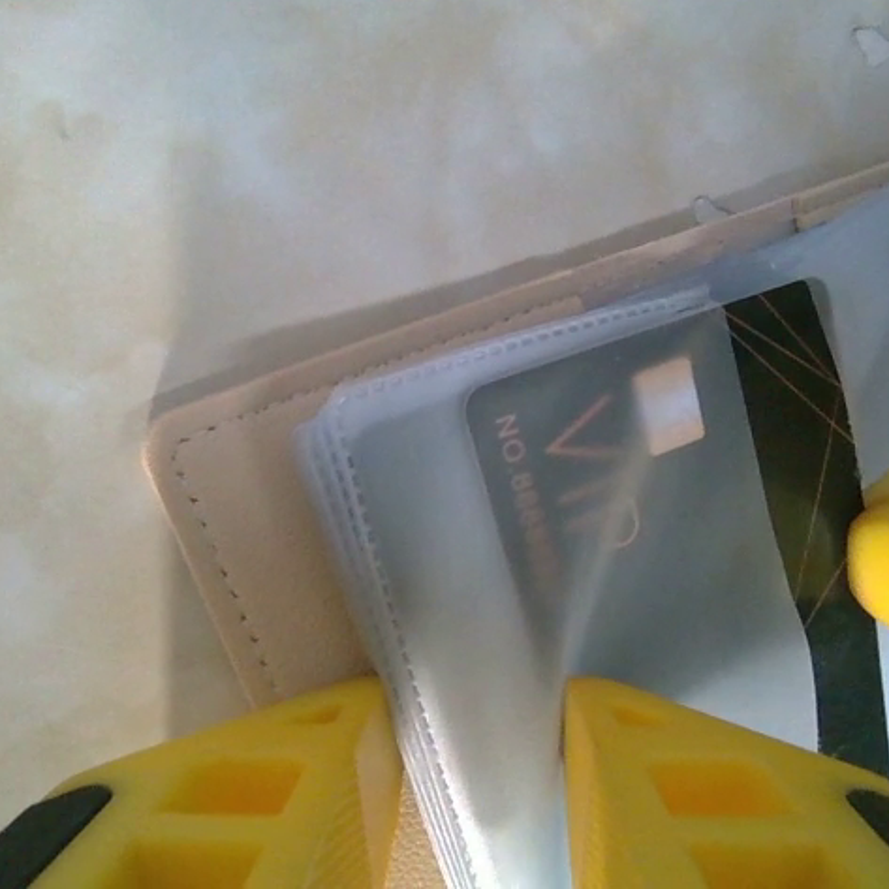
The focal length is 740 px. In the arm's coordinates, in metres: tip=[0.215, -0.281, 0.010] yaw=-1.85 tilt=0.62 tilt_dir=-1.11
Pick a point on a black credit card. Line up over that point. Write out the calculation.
Black credit card: pixel (782, 401)
Spot straight below the gripper: (475, 713)
Error right in the picture ≈ 0.047 m
Error up in the picture ≈ 0.040 m
Picture right, in the arm's axes = (cos(yaw), sin(yaw)) = (cos(-1.85), sin(-1.85)) = (-0.276, -0.961)
Picture up, in the arm's axes = (-sin(yaw), cos(yaw)) = (0.961, -0.276)
Move = error right × picture right + error up × picture up = 0.047 × (-0.276, -0.961) + 0.040 × (0.961, -0.276) = (0.025, -0.056) m
New position = tip + move = (0.215, -0.281) + (0.025, -0.056) = (0.240, -0.337) m
Length of the move = √(0.025² + (-0.056)²) = 0.061 m
Lined up before moving (within 0.02 m)? 0.061 ≥ 0.02, so no
